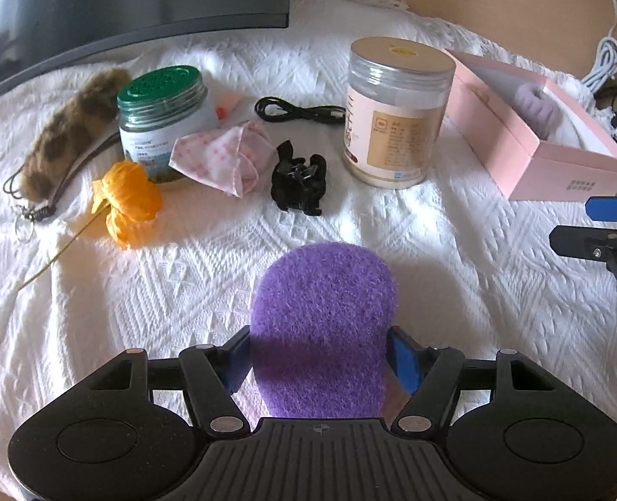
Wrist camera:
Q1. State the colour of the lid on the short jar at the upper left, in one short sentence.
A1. The lid is green.

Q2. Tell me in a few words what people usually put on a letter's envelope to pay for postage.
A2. A postage stamp

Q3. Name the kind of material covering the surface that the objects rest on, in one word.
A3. Fabric

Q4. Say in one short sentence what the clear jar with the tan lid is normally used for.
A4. It is normally used for storing things, such as food or other small goods.

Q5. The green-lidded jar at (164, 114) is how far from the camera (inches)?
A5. 7.0 inches

